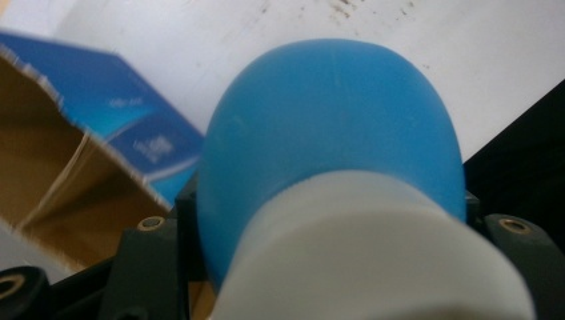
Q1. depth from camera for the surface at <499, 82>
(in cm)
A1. Roughly 32.7 cm from the viewpoint.

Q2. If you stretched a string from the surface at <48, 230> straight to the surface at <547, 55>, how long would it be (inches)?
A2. About 20.2 in, straight-line.

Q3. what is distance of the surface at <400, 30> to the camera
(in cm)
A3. Roughly 31.6 cm.

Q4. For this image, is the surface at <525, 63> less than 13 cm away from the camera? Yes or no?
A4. No

